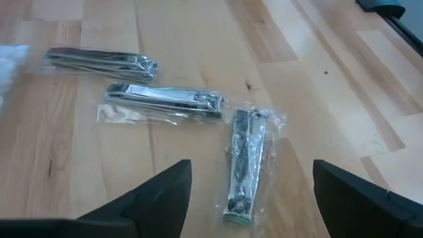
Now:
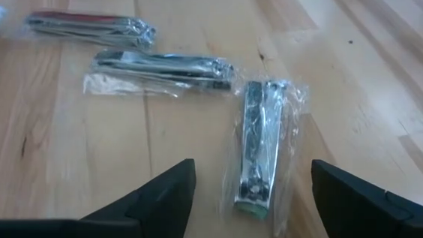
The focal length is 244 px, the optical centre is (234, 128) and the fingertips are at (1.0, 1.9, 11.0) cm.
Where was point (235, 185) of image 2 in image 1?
[224, 201]
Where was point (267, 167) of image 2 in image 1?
[250, 186]
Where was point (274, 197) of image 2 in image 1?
[255, 210]
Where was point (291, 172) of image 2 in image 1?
[269, 189]
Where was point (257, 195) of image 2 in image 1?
[241, 209]
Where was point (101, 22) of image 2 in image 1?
[111, 58]
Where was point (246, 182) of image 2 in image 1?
[233, 198]
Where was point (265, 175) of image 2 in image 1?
[248, 192]
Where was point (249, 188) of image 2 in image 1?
[235, 203]
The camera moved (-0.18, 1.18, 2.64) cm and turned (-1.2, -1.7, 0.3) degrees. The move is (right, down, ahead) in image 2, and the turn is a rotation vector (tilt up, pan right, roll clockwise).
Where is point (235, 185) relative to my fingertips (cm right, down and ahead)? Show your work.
Same point in image 1: (224, 201)
Lens distortion: small
Corrected for the turn = (224, 201) rotated by (1.2, 1.7, -0.3) degrees = (232, 195)
Shift in y = 195 - 185 = 10 px
Pixels from centre = 195 - 128 = 67 px
Depth = (focal length * move down - pixels from centre * move ahead) / shift = (244 * 1.18 - 67 * 2.64) / 10 = (287.92 - 176.88) / 10 = 111.04 / 10 = 11.1 cm
Right of the camera = (x - centre x) * depth / focal length = (235 - 234) * 11.1 / 244 = 0.0 cm
Down from the camera = (y - centre y) * depth / focal length = (185 - 128) * 11.1 / 244 = 2.6 cm
From the fingertips = (right, down, depth) - fingertips = (0.0, 2.6, 11.1) - (1.0, 1.9, 11.0) = (-1.0, 0.7, 0.1) cm
Would the fingertips close on that exact spot? yes
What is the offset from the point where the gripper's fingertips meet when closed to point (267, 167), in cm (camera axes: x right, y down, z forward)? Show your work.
Same point in image 1: (250, 186)
Lens distortion: small
Corrected for the turn = (250, 186) rotated by (1.2, 1.7, -0.3) degrees = (257, 181)
Shift in y = 181 - 167 = 14 px
Pixels from centre = 181 - 128 = 53 px
Depth = (focal length * move down - pixels from centre * move ahead) / shift = (244 * 1.18 - 53 * 2.64) / 14 = (287.92 - 139.92) / 14 = 148 / 14 = 10.6 cm
Right of the camera = (x - centre x) * depth / focal length = (267 - 234) * 10.6 / 244 = 1.4 cm
Down from the camera = (y - centre y) * depth / focal length = (167 - 128) * 10.6 / 244 = 1.7 cm
From the fingertips = (right, down, depth) - fingertips = (1.4, 1.7, 10.6) - (1.0, 1.9, 11.0) = (0.4, -0.2, -0.4) cm
Would the fingertips close on that exact spot? yes
